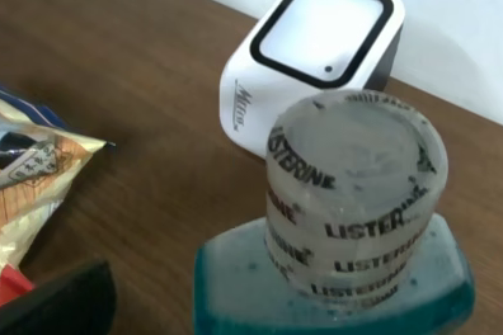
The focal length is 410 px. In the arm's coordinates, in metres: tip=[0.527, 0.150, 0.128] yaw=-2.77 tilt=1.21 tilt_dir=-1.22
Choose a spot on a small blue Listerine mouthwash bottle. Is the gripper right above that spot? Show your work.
Small blue Listerine mouthwash bottle: at (334, 282)
Going straight down, the gripper lands at: (311, 281)
Gap right in the image ≈ 0.003 m
Gap up in the image ≈ -0.008 m
Image right, in the arm's axes = (cos(yaw), sin(yaw)) = (cos(-2.77), sin(-2.77)) = (-0.932, -0.363)
Image up, in the arm's axes = (-sin(yaw), cos(yaw)) = (0.363, -0.932)
Move = gap right · image right + gap up · image up = 0.003 · (-0.932, -0.363) + (-0.008) · (0.363, -0.932) = (-0.006, 0.006) m
New position = tip + move = (0.527, 0.150) + (-0.006, 0.006) = (0.521, 0.156) m
Distance to move = √((-0.006)² + 0.006²) = 0.008 m
Lined up (within 0.02 m)? 0.008 < 0.02, so yes
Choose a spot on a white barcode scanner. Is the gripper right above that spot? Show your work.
White barcode scanner: at (318, 47)
Going straight down, the gripper lands at: (311, 281)
Gap right in the image ≈ 0.007 m
Gap up in the image ≈ 0.185 m
Image right, in the arm's axes = (cos(yaw), sin(yaw)) = (cos(-2.77), sin(-2.77)) = (-0.932, -0.363)
Image up, in the arm's axes = (-sin(yaw), cos(yaw)) = (0.363, -0.932)
Move = gap right · image right + gap up · image up = 0.007 · (-0.932, -0.363) + 0.185 · (0.363, -0.932) = (0.061, -0.175) m
New position = tip + move = (0.527, 0.150) + (0.061, -0.175) = (0.588, -0.025) m
Distance to move = √(0.061² + (-0.175)²) = 0.185 m
Lined up (within 0.02 m)? 0.185 ≥ 0.02, so no
